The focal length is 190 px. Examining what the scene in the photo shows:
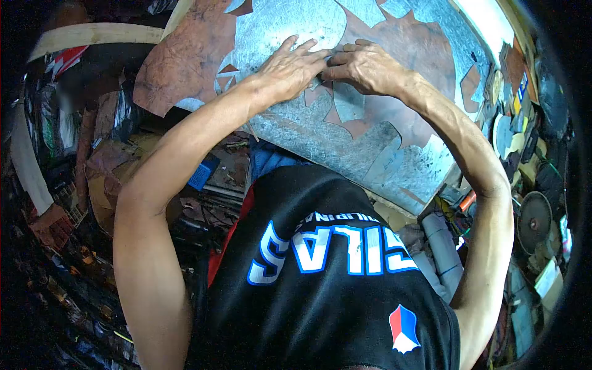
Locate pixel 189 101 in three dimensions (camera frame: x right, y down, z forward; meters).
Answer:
(-0.212, -0.176, 0.329)

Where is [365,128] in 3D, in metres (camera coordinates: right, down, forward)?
(0.165, -0.125, 0.382)

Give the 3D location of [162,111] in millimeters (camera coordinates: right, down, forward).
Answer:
(-282, -163, 324)

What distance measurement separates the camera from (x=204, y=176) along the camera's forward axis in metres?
1.29

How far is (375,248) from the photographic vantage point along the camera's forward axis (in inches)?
8.35

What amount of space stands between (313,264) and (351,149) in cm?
30.0

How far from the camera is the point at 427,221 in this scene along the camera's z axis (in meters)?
1.60

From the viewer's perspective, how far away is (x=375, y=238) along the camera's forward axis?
0.22 metres

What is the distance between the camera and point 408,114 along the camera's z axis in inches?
13.98

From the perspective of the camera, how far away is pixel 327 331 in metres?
0.18

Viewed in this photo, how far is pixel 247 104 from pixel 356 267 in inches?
9.54

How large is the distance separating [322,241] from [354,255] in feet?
0.15

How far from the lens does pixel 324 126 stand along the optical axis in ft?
1.25

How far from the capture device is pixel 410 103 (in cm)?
21.5

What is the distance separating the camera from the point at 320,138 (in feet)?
1.29

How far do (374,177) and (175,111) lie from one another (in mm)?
494
